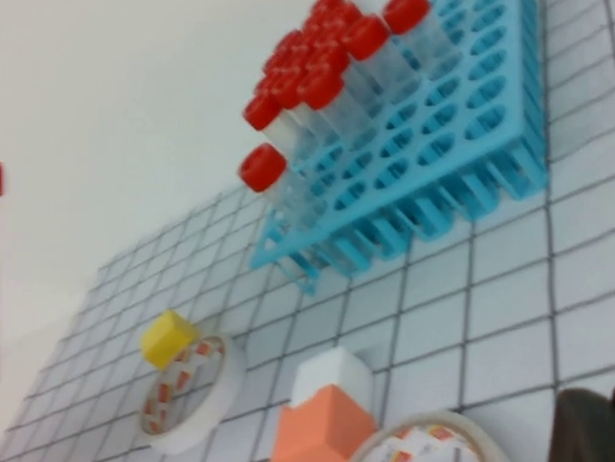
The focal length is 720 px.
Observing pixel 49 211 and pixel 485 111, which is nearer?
pixel 485 111

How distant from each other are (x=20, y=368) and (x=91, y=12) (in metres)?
0.422

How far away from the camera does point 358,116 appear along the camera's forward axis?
0.478 metres

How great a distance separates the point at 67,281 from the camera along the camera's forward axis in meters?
0.917

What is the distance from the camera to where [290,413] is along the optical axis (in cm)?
36.5

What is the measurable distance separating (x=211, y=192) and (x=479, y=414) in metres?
0.510

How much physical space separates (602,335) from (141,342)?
1.157 feet

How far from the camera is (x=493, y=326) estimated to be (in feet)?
1.158

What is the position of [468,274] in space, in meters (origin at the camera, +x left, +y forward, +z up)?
(-0.087, 0.392, -0.024)

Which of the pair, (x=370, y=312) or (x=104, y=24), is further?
(x=104, y=24)

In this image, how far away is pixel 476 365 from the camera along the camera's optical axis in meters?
0.343

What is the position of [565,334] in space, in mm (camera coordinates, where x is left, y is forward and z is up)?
(-114, 320, -46)

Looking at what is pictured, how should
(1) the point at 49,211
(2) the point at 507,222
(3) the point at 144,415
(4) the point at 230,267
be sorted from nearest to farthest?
(2) the point at 507,222
(3) the point at 144,415
(4) the point at 230,267
(1) the point at 49,211

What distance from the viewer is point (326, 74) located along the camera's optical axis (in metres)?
0.470

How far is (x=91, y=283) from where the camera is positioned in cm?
86.9

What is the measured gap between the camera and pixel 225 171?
76.4 centimetres

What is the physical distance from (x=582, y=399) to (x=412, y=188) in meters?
0.301

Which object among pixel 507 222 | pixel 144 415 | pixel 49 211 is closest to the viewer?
pixel 507 222

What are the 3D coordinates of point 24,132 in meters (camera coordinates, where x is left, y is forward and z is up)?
(0.298, 0.769, 0.104)

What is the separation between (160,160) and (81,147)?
0.085 metres

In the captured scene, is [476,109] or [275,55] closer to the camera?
[476,109]

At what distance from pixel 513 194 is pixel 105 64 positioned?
1.465ft

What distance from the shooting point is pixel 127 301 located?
74.5 centimetres
